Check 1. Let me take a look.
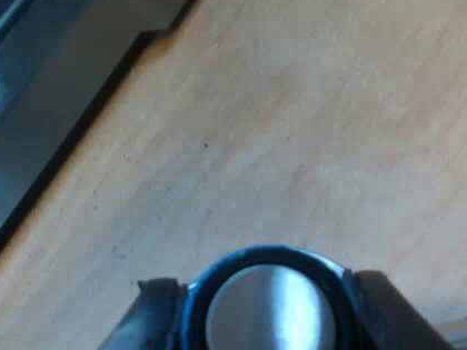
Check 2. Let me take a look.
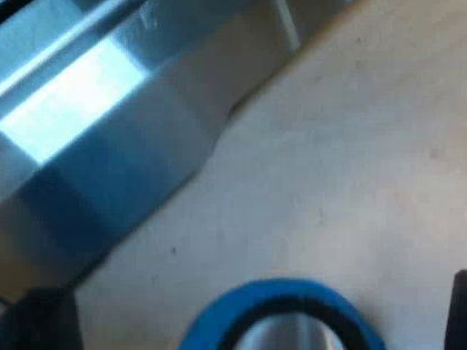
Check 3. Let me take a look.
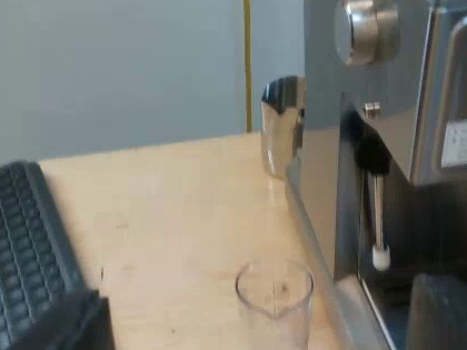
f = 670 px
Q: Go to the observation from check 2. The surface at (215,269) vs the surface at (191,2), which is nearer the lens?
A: surface at (191,2)
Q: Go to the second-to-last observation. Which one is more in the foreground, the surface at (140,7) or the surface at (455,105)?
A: surface at (140,7)
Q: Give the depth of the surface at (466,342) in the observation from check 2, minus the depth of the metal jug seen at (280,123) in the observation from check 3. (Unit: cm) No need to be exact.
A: -59
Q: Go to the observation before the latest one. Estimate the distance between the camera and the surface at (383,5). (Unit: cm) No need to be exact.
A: 20
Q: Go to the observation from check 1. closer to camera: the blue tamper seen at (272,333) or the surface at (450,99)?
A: blue tamper seen at (272,333)
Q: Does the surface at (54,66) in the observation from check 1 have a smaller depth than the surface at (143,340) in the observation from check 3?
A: yes
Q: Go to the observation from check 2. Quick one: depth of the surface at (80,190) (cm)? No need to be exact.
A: 14
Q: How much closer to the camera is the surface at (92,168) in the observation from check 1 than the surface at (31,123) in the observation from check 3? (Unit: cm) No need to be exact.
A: 85
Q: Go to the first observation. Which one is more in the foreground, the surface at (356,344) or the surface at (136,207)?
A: surface at (356,344)
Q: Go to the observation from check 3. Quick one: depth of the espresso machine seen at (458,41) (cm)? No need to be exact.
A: 29
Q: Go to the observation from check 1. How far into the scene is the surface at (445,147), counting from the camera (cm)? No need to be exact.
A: 22
